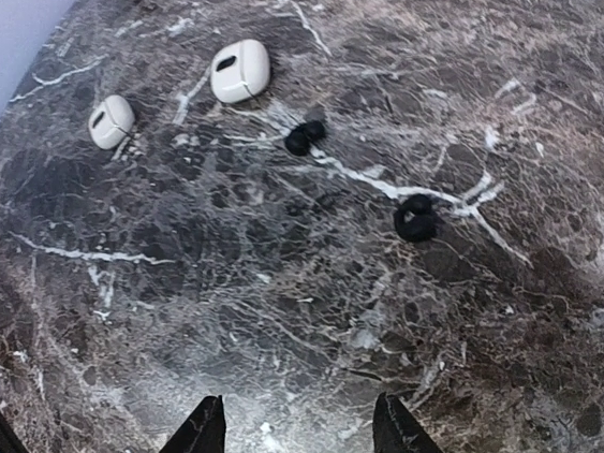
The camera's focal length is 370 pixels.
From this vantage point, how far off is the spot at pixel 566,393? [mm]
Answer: roughly 140 millimetres
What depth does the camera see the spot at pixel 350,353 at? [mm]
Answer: roughly 186 millimetres
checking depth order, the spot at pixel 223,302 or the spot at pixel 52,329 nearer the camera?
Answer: the spot at pixel 223,302
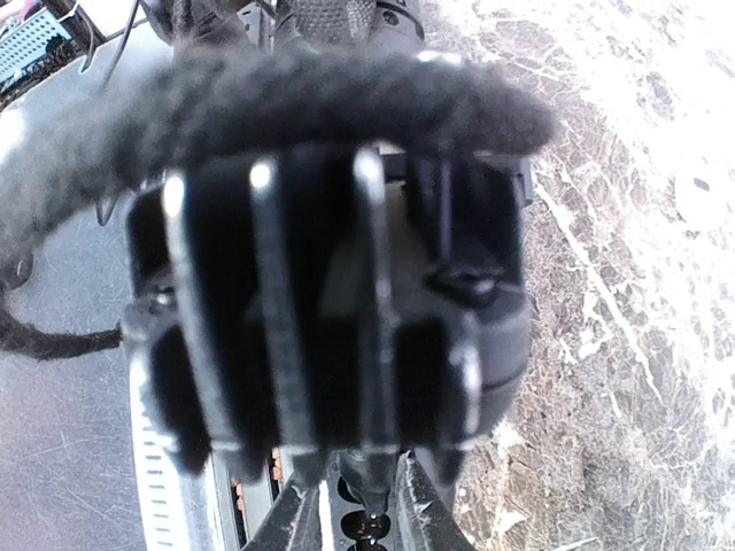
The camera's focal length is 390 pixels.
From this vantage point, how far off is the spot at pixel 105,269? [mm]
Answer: roughly 293 millimetres
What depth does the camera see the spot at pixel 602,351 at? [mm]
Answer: roughly 215 millimetres
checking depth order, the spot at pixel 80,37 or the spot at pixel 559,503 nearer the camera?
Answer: the spot at pixel 559,503
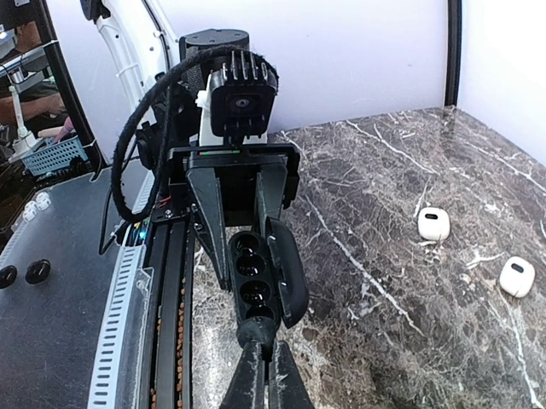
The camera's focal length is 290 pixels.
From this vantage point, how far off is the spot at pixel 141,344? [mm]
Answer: roughly 291 millimetres
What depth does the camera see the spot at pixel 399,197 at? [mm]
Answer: roughly 423 millimetres
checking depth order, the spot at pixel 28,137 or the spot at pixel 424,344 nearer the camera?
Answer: the spot at pixel 424,344
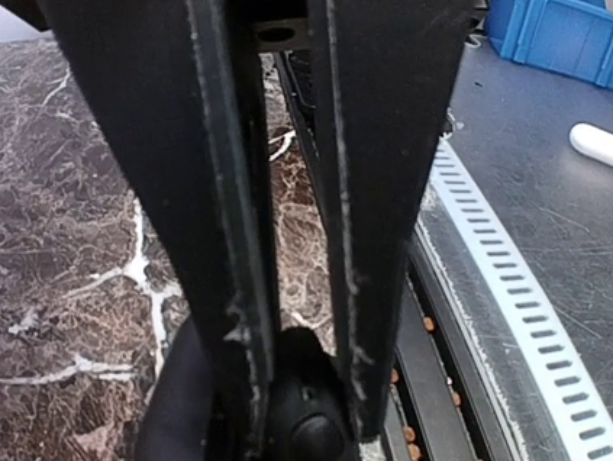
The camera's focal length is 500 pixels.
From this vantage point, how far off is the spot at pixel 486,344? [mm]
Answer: roughly 246 millimetres
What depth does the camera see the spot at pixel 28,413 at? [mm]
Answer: roughly 188 millimetres
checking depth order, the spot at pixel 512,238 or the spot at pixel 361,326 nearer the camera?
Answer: the spot at pixel 361,326
